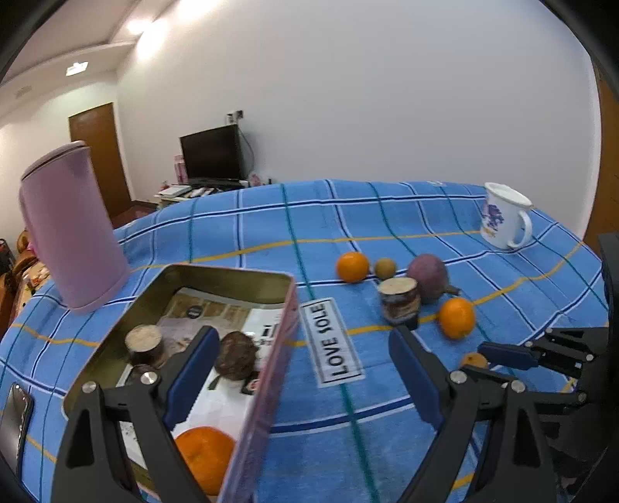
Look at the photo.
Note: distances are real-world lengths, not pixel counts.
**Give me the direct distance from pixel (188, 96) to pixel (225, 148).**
roughly 2.9 ft

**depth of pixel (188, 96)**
Looks like 5.4 ft.

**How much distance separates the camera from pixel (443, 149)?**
Its depth is about 3.3 ft.

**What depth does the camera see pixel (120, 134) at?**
Around 8.6 ft.

